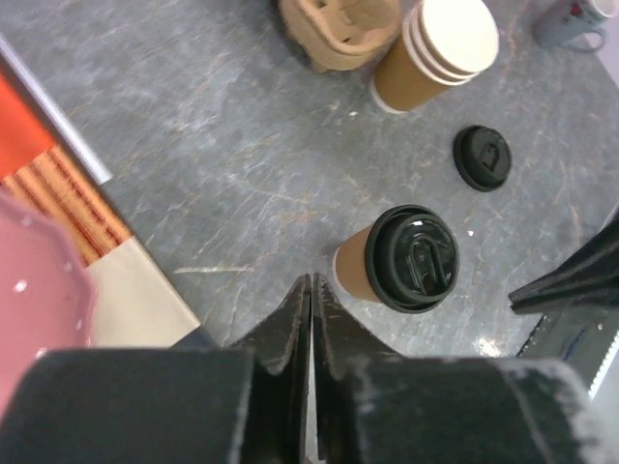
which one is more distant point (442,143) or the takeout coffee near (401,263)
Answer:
It would be point (442,143).
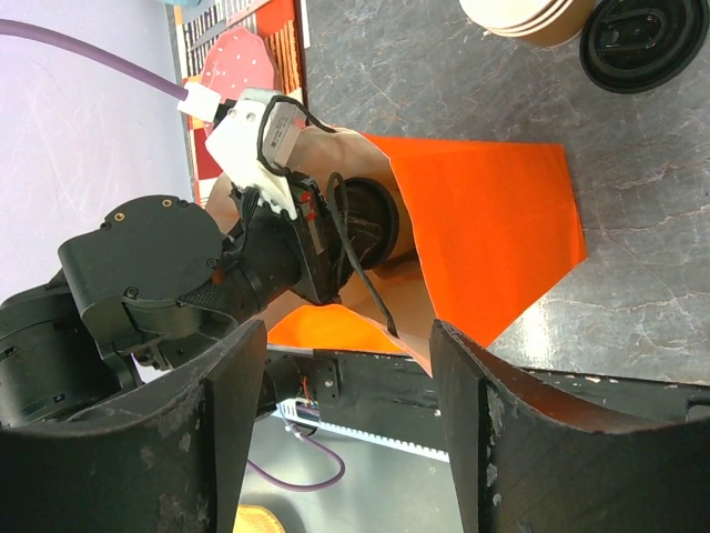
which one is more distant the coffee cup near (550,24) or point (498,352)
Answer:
It would be point (498,352).
